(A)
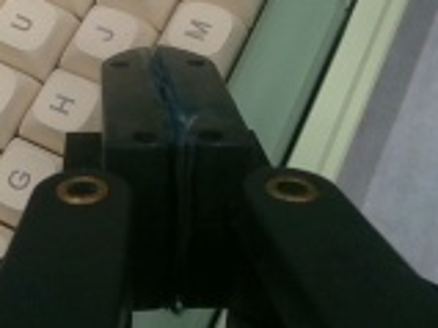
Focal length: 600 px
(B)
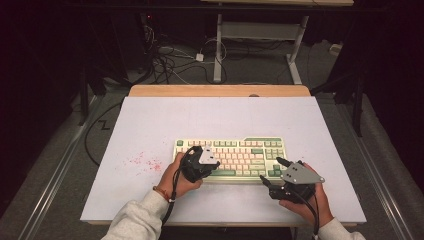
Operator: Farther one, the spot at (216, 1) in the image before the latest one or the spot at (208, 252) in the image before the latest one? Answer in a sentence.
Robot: The farther one is the spot at (216, 1) in the image before the latest one.
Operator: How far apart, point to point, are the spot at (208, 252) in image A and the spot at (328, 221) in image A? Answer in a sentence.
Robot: They're about 2.1cm apart.
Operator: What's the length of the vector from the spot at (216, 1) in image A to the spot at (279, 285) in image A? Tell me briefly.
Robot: Estimated: 8.6cm.
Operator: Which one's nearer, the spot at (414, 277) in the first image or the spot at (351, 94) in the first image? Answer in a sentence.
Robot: The spot at (414, 277) in the first image is closer.
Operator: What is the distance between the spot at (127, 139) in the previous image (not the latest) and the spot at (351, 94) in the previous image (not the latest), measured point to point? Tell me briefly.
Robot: Around 6.9cm, point to point.
